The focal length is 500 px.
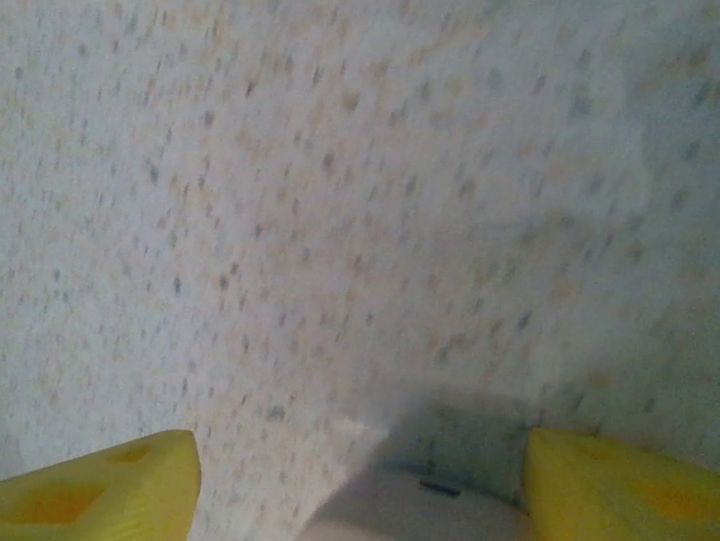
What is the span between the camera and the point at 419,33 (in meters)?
0.09

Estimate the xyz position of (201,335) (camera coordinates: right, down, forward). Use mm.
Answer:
(-46, 19, 144)

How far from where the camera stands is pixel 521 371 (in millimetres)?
94

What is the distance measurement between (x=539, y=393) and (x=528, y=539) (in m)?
0.03

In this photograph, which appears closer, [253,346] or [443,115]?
[443,115]

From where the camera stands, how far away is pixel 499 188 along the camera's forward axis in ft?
0.28

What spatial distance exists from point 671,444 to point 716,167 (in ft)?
0.15

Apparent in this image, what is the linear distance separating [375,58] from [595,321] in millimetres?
61

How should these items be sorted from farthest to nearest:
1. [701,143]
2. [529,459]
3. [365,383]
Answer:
[365,383], [529,459], [701,143]

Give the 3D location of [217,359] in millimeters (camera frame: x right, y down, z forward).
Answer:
(-42, 26, 143)

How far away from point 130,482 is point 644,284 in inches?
3.27

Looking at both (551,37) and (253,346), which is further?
(253,346)

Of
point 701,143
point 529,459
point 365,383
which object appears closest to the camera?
point 701,143

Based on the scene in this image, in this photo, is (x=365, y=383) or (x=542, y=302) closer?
(x=542, y=302)

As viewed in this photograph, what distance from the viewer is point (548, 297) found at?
8.7 centimetres

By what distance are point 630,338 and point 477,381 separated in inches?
1.16

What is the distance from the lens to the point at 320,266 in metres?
0.11

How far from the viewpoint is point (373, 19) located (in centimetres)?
9.0

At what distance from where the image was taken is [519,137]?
0.08 metres

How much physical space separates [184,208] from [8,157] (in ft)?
0.32

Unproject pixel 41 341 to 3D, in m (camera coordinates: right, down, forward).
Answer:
(-0.136, 0.030, 0.207)

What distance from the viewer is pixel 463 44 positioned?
0.273 feet

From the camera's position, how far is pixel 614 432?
87 mm
